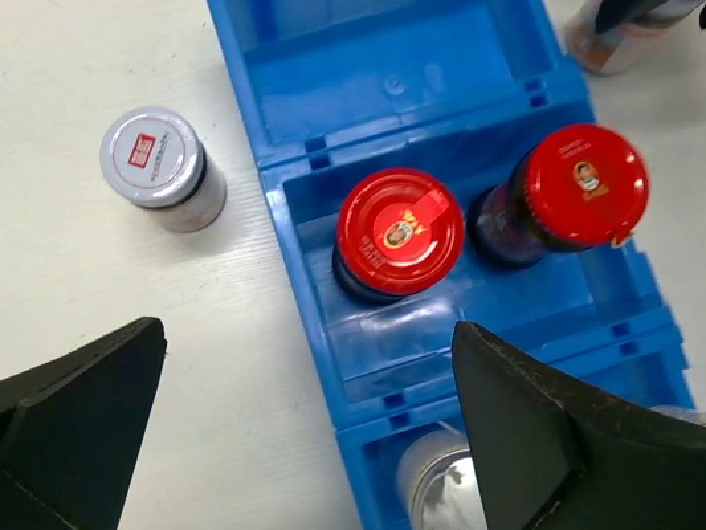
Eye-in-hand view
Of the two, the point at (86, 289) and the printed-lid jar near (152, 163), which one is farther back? point at (86, 289)
